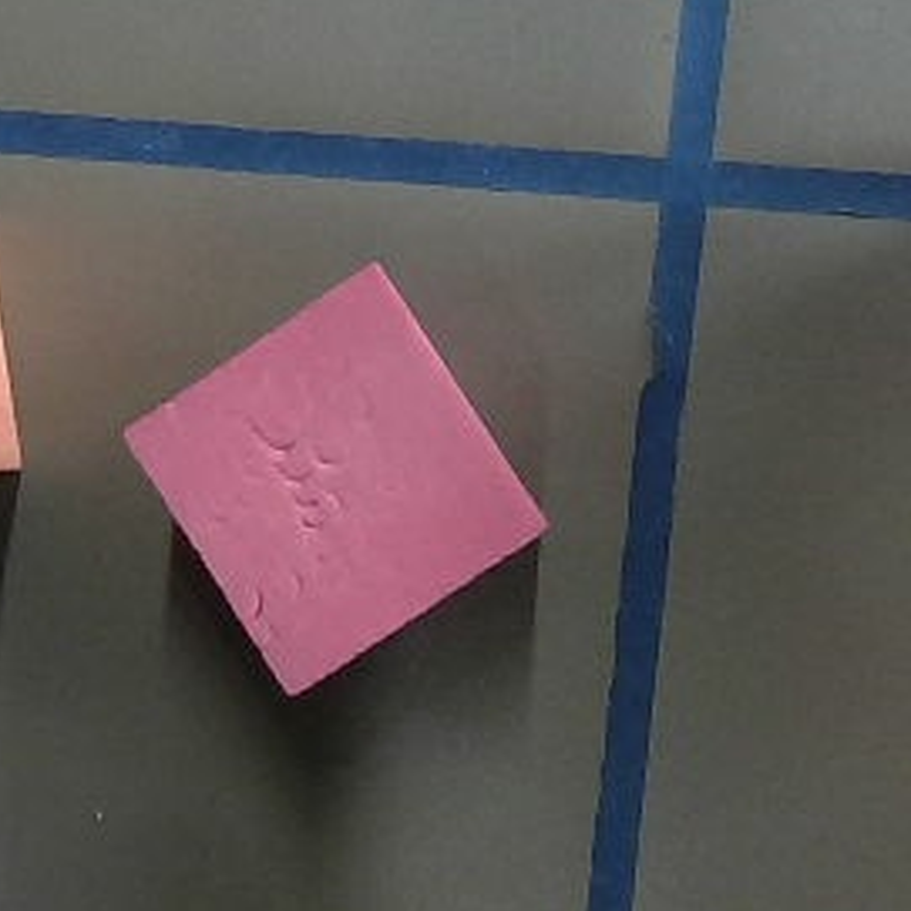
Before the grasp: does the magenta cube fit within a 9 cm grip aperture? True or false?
true
